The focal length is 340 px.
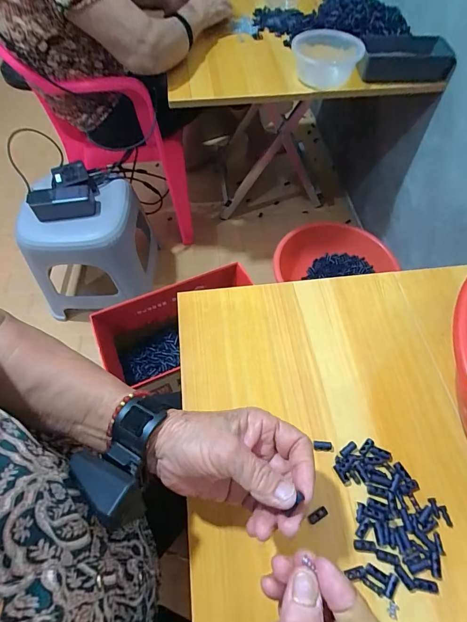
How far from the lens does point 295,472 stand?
10.42 inches

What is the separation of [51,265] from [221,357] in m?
0.621

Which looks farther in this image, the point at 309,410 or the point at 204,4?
the point at 204,4

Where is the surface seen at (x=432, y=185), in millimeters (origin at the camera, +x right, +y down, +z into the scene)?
(494, -312, 854)

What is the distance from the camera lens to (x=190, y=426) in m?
0.270

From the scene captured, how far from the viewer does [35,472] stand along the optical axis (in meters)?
0.237

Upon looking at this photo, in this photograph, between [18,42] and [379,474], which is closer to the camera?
[379,474]

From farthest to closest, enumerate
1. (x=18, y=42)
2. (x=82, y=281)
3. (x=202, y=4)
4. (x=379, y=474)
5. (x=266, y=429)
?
(x=82, y=281), (x=202, y=4), (x=18, y=42), (x=379, y=474), (x=266, y=429)

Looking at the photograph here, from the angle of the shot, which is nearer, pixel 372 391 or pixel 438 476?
pixel 438 476

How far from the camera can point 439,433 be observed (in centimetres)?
36.9

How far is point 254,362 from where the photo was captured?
16.07 inches

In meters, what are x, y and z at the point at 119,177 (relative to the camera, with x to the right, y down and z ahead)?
(-0.298, -0.351, 0.900)

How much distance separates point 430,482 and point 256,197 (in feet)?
3.688

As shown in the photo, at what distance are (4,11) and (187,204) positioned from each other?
1.884 feet

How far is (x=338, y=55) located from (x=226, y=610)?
100.1 centimetres

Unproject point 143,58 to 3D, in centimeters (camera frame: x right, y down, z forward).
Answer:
(-17.4, -49.0, 66.7)

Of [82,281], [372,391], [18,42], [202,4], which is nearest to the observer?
[372,391]

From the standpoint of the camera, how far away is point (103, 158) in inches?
39.17

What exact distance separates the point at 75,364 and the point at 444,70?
3.060 ft

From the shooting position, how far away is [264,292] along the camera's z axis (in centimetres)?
45.5

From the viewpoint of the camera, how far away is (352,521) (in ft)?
1.066

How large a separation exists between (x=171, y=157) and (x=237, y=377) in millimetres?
773

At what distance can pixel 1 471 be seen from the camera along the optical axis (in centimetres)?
21.6
